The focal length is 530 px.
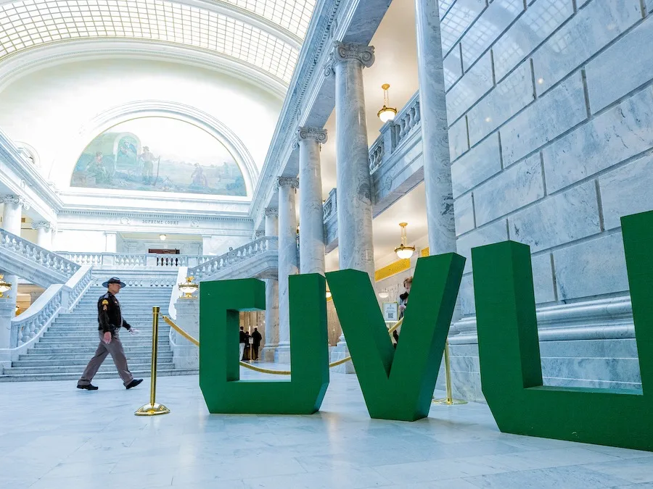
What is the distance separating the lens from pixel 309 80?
14.0 meters

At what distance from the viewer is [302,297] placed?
419cm

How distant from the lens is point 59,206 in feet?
84.2

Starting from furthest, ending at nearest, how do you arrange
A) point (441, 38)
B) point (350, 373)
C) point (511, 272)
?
point (350, 373) → point (441, 38) → point (511, 272)

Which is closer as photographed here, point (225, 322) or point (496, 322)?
point (496, 322)

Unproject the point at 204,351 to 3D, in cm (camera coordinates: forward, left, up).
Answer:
(441, 101, -89)

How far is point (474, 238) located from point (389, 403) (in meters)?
1.91

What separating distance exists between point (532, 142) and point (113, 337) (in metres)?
5.65

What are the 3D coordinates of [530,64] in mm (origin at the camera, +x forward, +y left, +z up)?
(4324, -1638, 1449)

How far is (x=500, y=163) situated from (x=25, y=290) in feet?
84.4

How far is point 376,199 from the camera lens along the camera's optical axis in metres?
11.8

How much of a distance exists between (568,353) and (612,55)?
201cm

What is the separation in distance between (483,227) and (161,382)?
6.05 metres

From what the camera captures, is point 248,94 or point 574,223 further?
point 248,94

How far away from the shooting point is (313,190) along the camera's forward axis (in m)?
13.9

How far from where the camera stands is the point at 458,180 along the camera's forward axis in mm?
5233

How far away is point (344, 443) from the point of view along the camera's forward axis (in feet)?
9.51

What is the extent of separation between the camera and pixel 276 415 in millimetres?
4183

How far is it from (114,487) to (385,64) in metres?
13.5

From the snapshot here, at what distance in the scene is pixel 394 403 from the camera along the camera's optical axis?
146 inches

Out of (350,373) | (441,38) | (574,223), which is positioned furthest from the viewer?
(350,373)

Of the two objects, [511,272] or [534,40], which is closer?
[511,272]

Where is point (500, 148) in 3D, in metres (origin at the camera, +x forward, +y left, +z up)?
(4.62, -1.50, 0.83)
